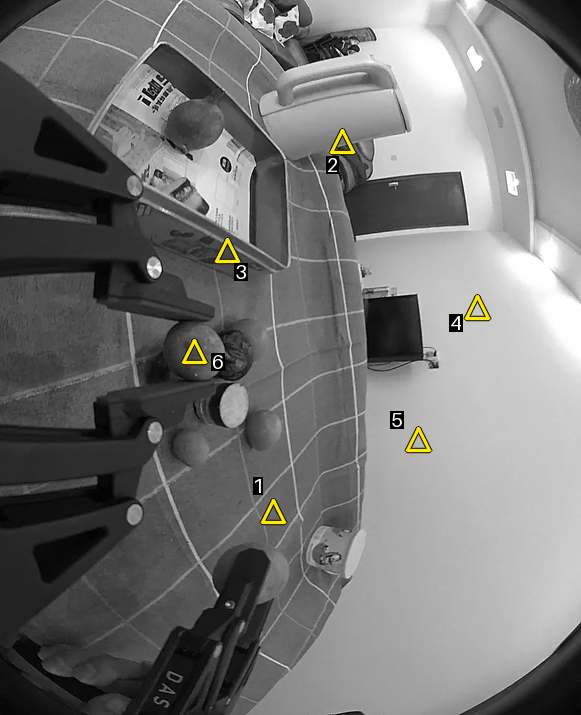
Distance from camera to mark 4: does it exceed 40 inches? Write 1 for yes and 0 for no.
1

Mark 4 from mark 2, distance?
Close to 86.9 inches.

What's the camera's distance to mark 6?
About 4.2 inches from the camera.

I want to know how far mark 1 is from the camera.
Roughly 11.4 inches from the viewpoint.

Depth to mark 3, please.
Estimated at 7.4 inches.

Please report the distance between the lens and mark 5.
I'd say 48.2 inches.

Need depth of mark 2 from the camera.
The camera is 13.0 inches from mark 2.

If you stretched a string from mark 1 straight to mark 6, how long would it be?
Just about 10.6 inches.

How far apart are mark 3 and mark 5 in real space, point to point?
It's about 55.2 inches.

